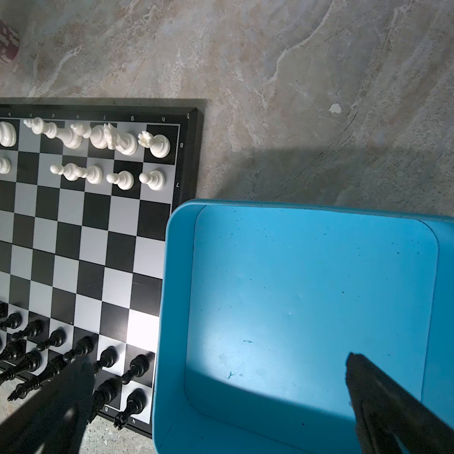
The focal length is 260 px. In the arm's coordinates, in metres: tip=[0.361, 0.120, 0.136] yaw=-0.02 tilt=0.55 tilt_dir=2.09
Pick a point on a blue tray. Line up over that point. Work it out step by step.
Blue tray: pixel (316, 275)
Where the gripper would land: (260, 287)
Gap right in the picture ~ 0.043 m
Gap up in the picture ~ 0.012 m
Picture right, in the arm's axes = (cos(yaw), sin(yaw)) = (cos(-0.02), sin(-0.02)) = (1.000, -0.020)
Picture up, in the arm's axes = (-sin(yaw), cos(yaw)) = (0.020, 1.000)
Move = gap right * picture right + gap up * picture up = 0.043 * (1.000, -0.020) + 0.012 * (0.020, 1.000) = (0.043, 0.011) m
Goal = tip + move = (0.361, 0.120) + (0.043, 0.011) = (0.404, 0.131) m
Distance to move = sqrt(0.043**2 + 0.011**2) = 0.044 m
Lined up to begin with (within 0.02 m)? 0.044 >= 0.02, so no
